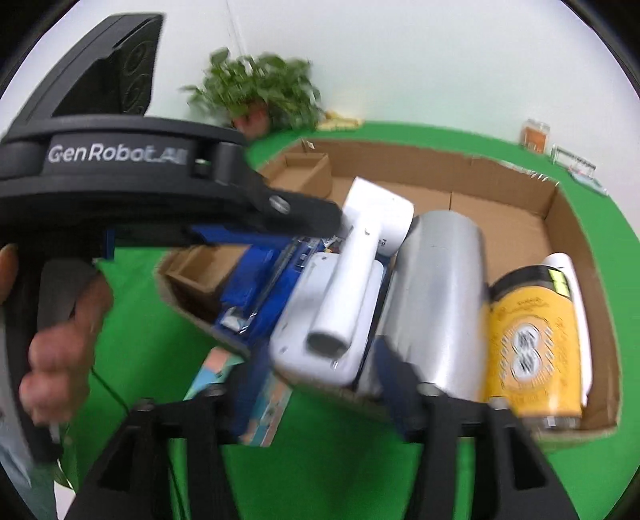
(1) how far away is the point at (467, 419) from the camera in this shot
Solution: roughly 6.1 cm
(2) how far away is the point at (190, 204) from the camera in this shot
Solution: roughly 8.3 cm
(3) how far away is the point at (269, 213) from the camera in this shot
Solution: roughly 10.2 cm
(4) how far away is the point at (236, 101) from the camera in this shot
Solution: roughly 60.4 cm
